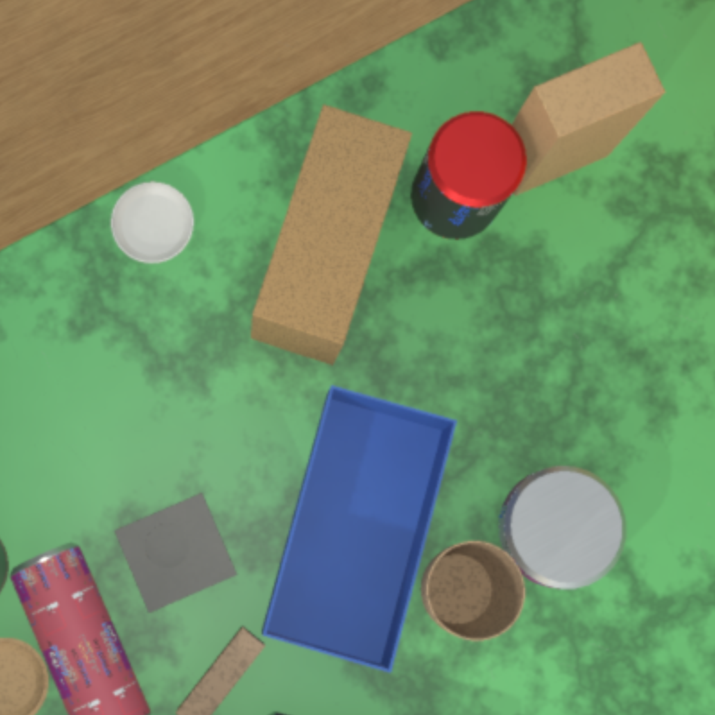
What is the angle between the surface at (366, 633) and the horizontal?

0 deg

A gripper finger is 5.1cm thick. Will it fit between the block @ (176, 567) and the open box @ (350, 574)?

no

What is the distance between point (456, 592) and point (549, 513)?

8.8cm

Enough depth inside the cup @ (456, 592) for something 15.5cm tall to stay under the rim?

no

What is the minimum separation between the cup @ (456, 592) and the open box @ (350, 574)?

0.5cm

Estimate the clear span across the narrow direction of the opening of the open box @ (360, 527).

8.5cm

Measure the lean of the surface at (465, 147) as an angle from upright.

90 deg

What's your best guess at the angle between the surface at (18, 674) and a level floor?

0 deg

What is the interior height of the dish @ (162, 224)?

0.9cm

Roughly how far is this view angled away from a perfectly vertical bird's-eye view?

8 deg

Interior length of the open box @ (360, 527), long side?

17.2cm

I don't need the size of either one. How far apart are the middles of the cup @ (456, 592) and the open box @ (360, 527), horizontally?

8.4cm

